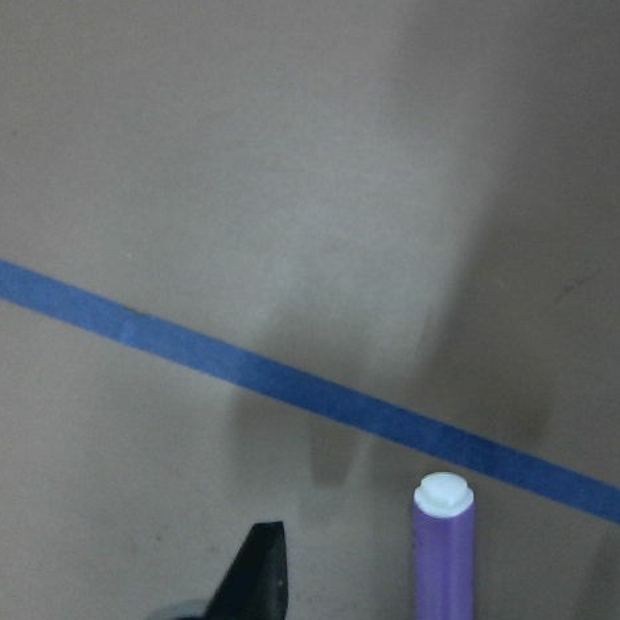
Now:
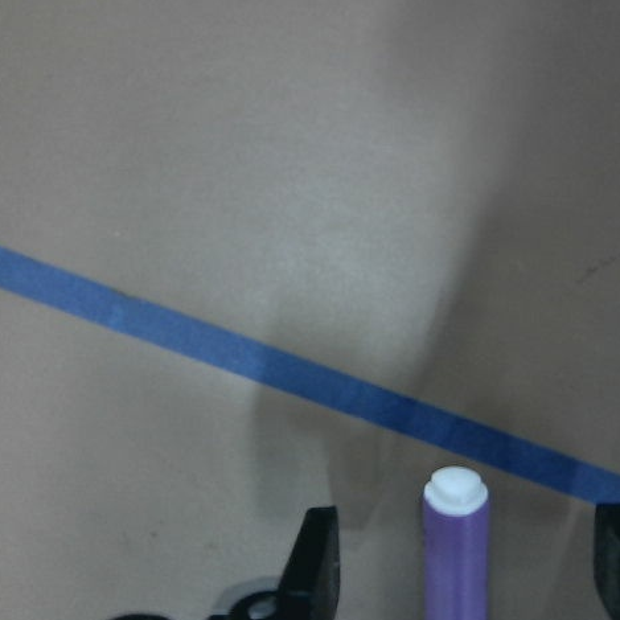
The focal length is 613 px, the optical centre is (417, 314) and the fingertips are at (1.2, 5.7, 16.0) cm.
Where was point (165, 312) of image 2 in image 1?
[173, 328]
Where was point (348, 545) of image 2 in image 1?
[341, 546]
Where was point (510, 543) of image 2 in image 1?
[493, 544]
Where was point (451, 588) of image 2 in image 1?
[439, 588]
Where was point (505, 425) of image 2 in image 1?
[489, 433]
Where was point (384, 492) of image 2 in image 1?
[375, 497]
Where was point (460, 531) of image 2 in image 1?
[448, 533]
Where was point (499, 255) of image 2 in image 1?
[483, 275]
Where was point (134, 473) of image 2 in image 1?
[141, 480]
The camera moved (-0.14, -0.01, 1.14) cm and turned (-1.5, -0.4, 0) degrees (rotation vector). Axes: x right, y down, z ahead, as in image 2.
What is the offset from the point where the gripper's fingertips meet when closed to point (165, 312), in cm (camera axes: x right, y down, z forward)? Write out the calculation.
Match in image 1: (173, 328)
Lens distortion: small
Corrected for the turn = (173, 328) rotated by (1.5, 0.4, 0) degrees = (178, 312)
Shift in x = 178 − 165 = 13 px
Pixels from centre = 178 − 417 = -239 px
Depth = (focal length × move right − pixels from centre × move ahead) ÷ shift = (613 × (-0.14) − (-239) × 1.14) ÷ 13 = (-85.82 − (-272.46)) ÷ 13 = 186.64 ÷ 13 = 14.4 cm
Right of the camera = (x − centre x) × depth ÷ focal length = (165 − 417) × 14.4 ÷ 613 = -5.9 cm
Down from the camera = (y − centre y) × depth ÷ focal length = (312 − 314) × 14.4 ÷ 613 = 0.0 cm
From the fingertips = (right, down, depth) − fingertips = (-5.9, 0.0, 14.4) − (1.2, 5.7, 16.0) = (-7.1, -5.7, -1.6) cm
Between the fingers? no
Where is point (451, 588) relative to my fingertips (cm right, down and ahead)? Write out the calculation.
Match in image 1: (439, 588)
Lens distortion: small
Corrected for the turn = (439, 588) rotated by (1.5, 0.4, 0) degrees = (443, 569)
Shift in y = 569 − 588 = -19 px
Pixels from centre = 569 − 314 = 255 px
Depth = (focal length × move down − pixels from centre × move ahead) ÷ shift = (613 × (-0.01) − 255 × 1.14) ÷ (-19) = (-6.13 − 290.7) ÷ (-19) = -296.83 ÷ (-19) = 15.6 cm
Right of the camera = (x − centre x) × depth ÷ focal length = (451 − 417) × 15.6 ÷ 613 = 0.9 cm
Down from the camera = (y − centre y) × depth ÷ focal length = (588 − 314) × 15.6 ÷ 613 = 7.0 cm
From the fingertips = (right, down, depth) − fingertips = (0.9, 7.0, 15.6) − (1.2, 5.7, 16.0) = (-0.3, 1.3, -0.4) cm
Between the fingers? maybe
